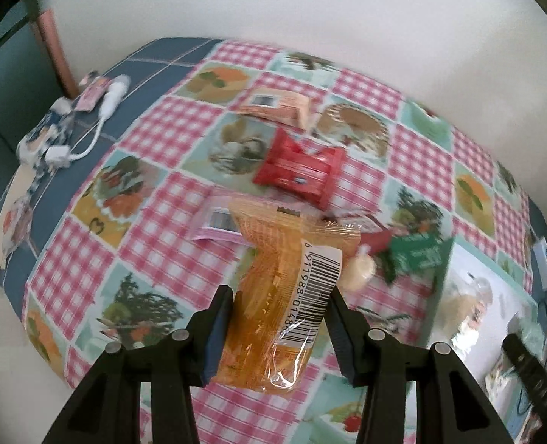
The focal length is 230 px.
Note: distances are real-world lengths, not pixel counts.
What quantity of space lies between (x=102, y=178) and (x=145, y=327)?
208 mm

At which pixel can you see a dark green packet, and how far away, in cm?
(417, 256), 21.0 cm

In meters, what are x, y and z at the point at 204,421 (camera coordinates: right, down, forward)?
(-0.065, 0.183, 0.148)

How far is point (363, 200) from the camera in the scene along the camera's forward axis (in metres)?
0.261

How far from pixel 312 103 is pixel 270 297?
1.059 feet

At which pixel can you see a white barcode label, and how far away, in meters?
(312, 293), 0.096 meters

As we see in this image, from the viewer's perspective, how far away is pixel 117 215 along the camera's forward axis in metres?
0.233

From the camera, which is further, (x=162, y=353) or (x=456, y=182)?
(x=456, y=182)

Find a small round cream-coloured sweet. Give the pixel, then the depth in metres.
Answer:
(360, 274), 0.189 metres

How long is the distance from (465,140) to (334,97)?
0.910 ft

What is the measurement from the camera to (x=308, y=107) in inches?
11.52

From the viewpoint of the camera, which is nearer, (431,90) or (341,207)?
(341,207)

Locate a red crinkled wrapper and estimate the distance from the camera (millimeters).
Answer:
[301, 169], 231 millimeters

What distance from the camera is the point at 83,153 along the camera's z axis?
0.871ft

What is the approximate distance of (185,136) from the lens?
286 mm

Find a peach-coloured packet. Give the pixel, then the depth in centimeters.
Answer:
[277,104], 27.7 centimeters

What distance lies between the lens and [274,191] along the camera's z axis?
258mm

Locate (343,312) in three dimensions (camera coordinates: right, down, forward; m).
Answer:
(0.028, 0.037, 0.086)

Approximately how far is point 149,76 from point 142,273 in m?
0.399

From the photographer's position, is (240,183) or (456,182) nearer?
(240,183)

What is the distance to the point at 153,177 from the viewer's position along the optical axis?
0.844 feet

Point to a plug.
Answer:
(58, 157)

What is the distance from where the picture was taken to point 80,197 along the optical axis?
23.9cm
